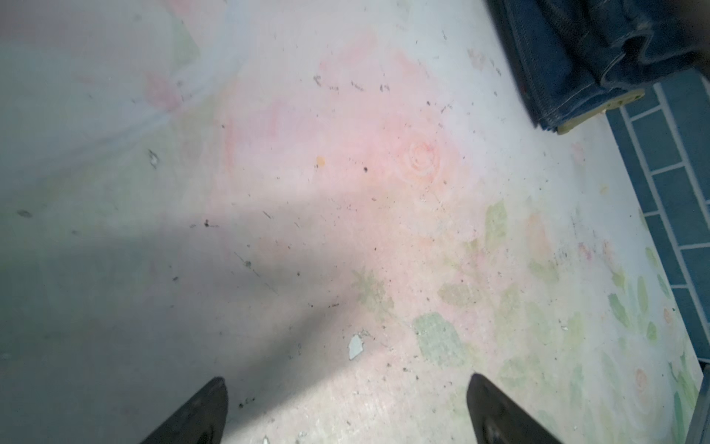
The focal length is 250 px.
Input: Need depth of the surface at (352, 22) from the camera. Answer in cm. A rough figure will do.
Output: 18 cm.
Input: Need depth of the surface at (307, 386) from the camera. Answer in cm. A rough figure will do.
Output: 13 cm.
Input: Need depth of the surface at (367, 327) from the camera. Answer in cm. A rough figure will do.
Output: 15 cm.
